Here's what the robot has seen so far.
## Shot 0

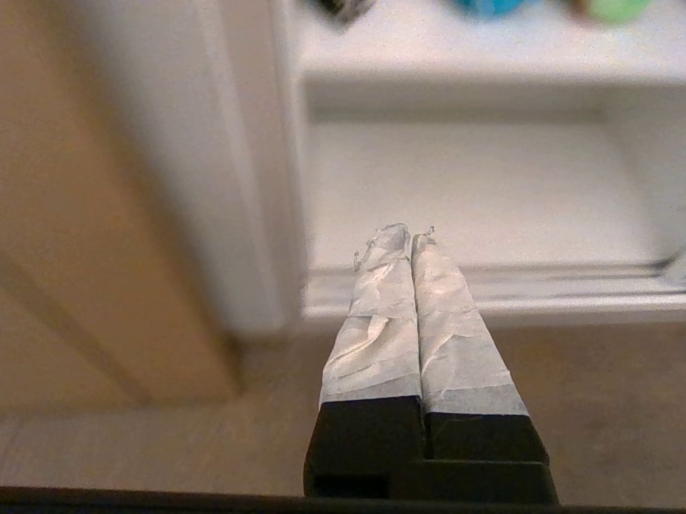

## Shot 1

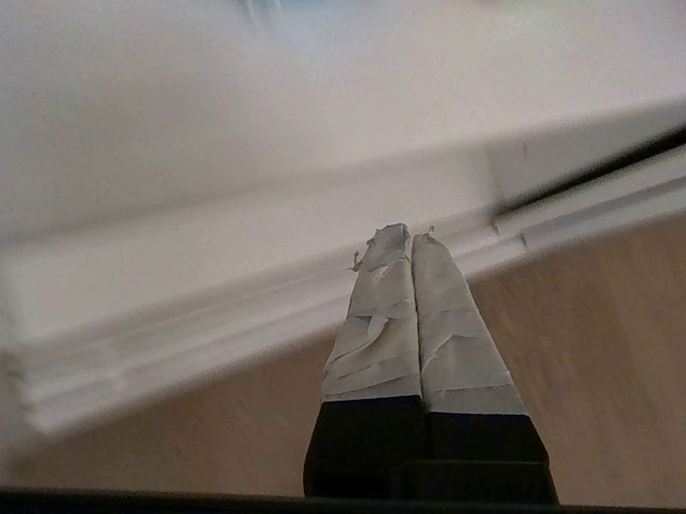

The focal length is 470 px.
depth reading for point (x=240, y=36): 239mm.
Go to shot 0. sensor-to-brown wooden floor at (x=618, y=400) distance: 851mm.
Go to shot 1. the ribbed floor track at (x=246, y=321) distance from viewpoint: 633mm.
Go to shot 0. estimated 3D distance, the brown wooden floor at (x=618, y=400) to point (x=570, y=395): 93mm.
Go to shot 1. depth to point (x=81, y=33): 211mm.
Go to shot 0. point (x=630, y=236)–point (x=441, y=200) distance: 418mm.
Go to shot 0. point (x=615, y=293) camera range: 913mm.
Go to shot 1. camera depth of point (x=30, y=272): 549mm.
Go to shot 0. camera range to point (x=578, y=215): 1012mm.
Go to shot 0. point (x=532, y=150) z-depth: 1117mm.
